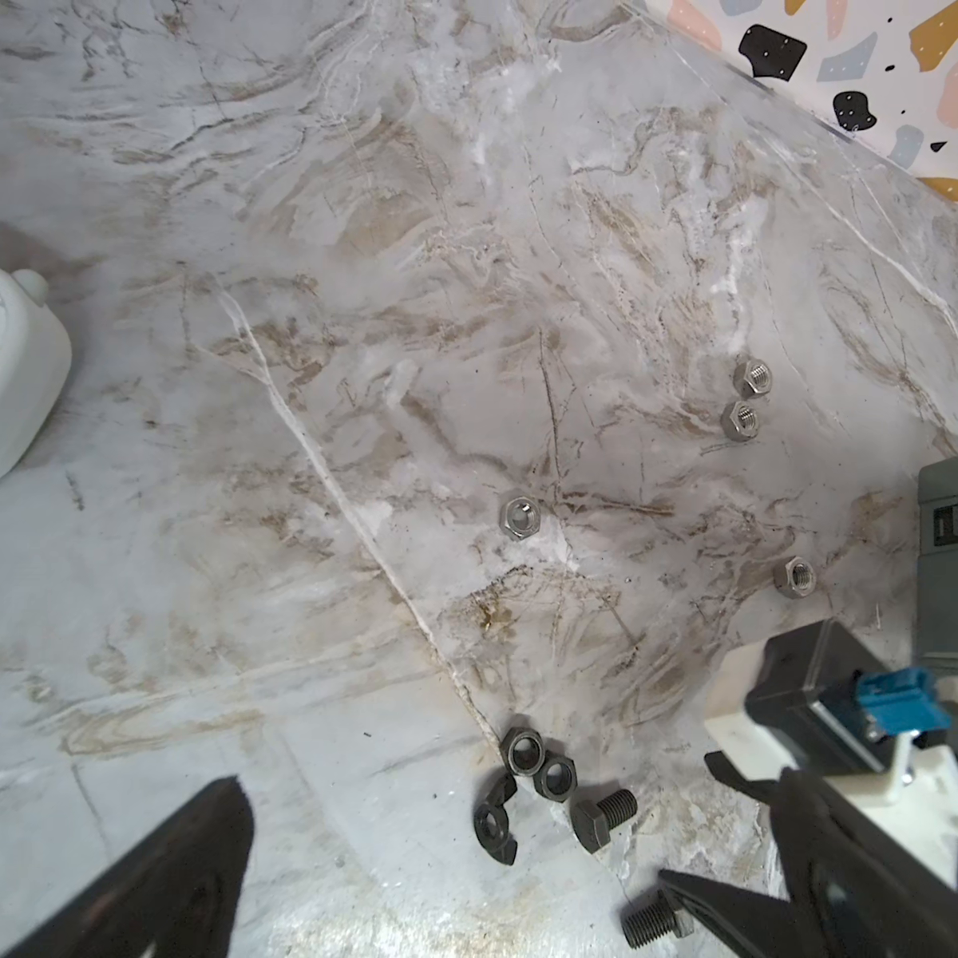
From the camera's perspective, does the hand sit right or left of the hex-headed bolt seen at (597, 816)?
left
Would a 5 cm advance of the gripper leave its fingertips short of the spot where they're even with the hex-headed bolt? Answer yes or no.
yes
